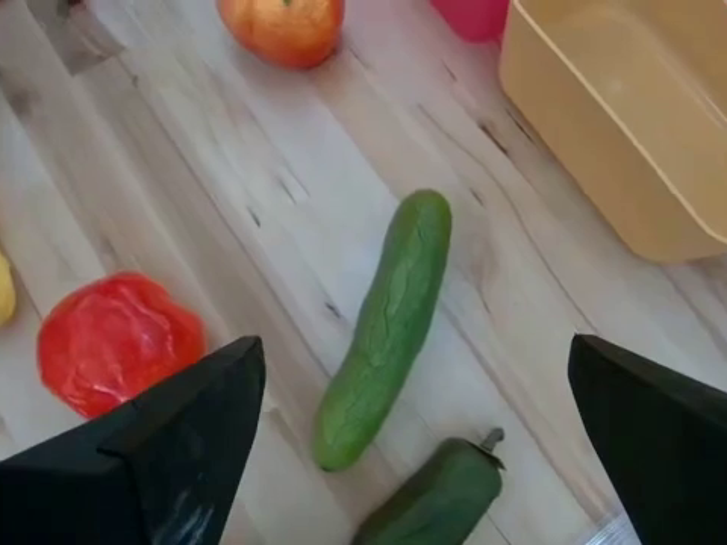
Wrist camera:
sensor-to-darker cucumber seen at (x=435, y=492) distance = 245 millimeters.
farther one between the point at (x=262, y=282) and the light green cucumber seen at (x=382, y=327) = The point at (x=262, y=282).
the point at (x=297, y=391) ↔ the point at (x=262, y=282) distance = 69 millimeters.
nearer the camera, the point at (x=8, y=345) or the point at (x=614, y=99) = The point at (x=8, y=345).
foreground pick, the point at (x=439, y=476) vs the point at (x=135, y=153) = The point at (x=439, y=476).
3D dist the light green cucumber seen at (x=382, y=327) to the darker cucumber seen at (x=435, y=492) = 87 millimeters.
